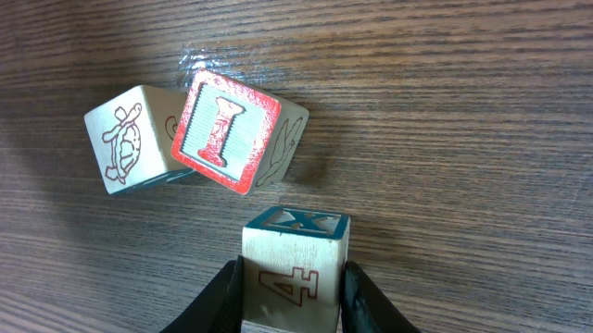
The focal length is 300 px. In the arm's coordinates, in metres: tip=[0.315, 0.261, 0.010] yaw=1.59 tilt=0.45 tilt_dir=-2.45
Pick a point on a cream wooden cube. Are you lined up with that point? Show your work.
Cream wooden cube: pixel (132, 123)
Going straight down, the gripper lands at: (293, 275)
Error right in the image ≈ -0.053 m
Error up in the image ≈ 0.048 m
Image right, in the arm's axes = (cos(yaw), sin(yaw)) = (cos(1.59), sin(1.59)) = (-0.019, 1.000)
Image up, in the arm's axes = (-sin(yaw), cos(yaw)) = (-1.000, -0.019)
Move = error right · image right + error up · image up = -0.053 · (-0.019, 1.000) + 0.048 · (-1.000, -0.019) = (-0.047, -0.054) m
Target = tip + move = (0.315, 0.261) + (-0.047, -0.054) = (0.268, 0.207) m
Length of the move = √((-0.047)² + (-0.054)²) = 0.072 m
Lined up (within 0.02 m)? 0.072 ≥ 0.02, so no
